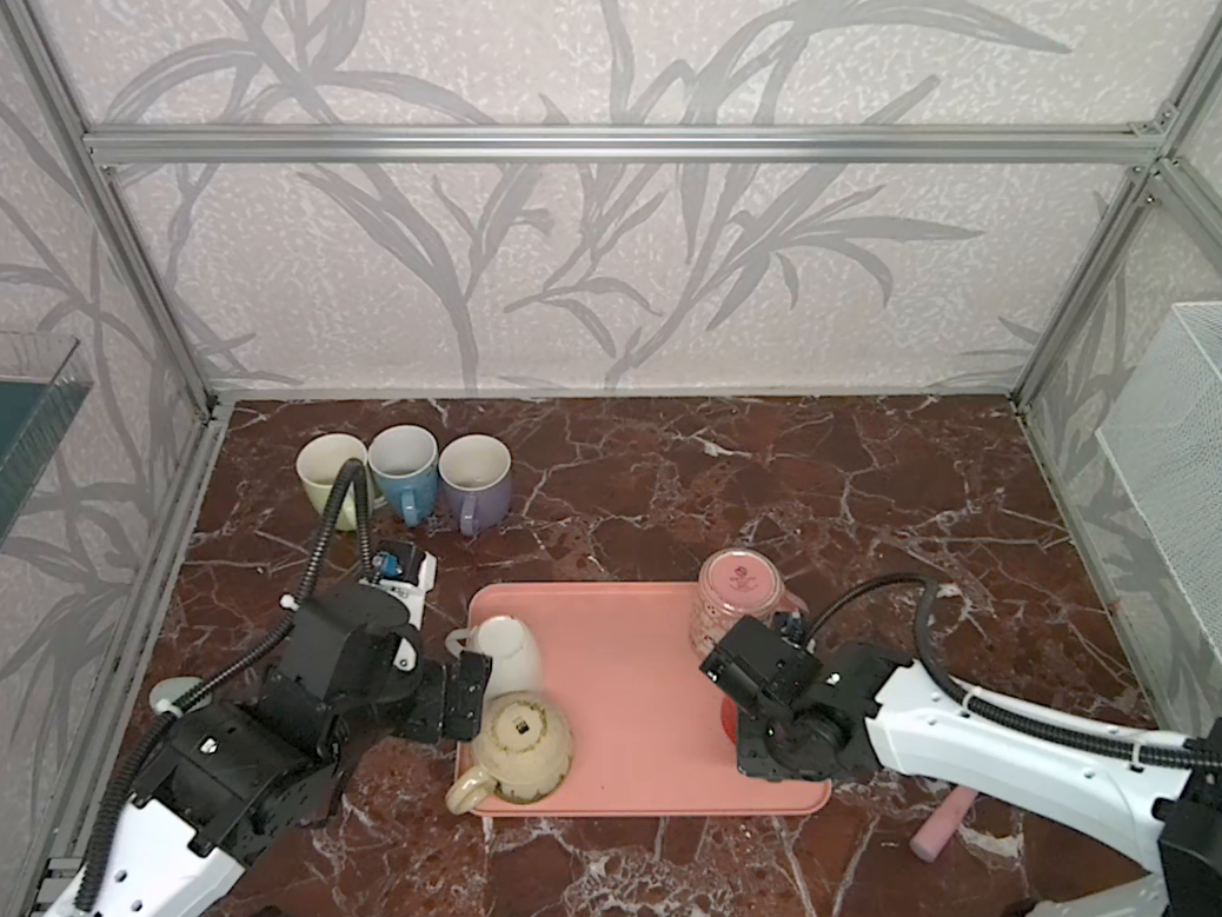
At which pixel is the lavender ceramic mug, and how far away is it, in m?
(478, 470), 1.085 m
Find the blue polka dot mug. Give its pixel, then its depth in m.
(403, 457), 1.077 m
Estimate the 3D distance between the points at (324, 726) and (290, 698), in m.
0.03
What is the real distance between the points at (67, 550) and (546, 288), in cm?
65.1
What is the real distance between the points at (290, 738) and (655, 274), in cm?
78.5
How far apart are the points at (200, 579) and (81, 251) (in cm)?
40.5
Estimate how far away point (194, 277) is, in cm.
112.0
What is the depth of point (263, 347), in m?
1.23
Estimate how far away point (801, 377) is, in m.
1.27
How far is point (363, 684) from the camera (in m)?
0.55
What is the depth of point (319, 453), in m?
1.04
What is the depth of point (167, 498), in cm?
118.9
